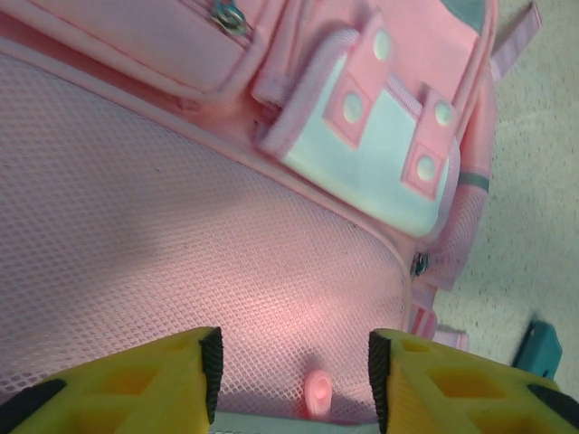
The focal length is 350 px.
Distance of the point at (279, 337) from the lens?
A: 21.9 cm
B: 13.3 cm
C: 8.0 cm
B

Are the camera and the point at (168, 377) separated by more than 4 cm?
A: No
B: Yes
B

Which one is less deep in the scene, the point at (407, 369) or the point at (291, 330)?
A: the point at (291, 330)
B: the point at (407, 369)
B

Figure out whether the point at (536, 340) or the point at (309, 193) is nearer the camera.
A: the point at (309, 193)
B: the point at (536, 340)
A

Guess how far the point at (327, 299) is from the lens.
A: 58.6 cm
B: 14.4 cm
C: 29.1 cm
B

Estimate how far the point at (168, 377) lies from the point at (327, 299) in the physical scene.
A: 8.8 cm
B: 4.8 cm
A

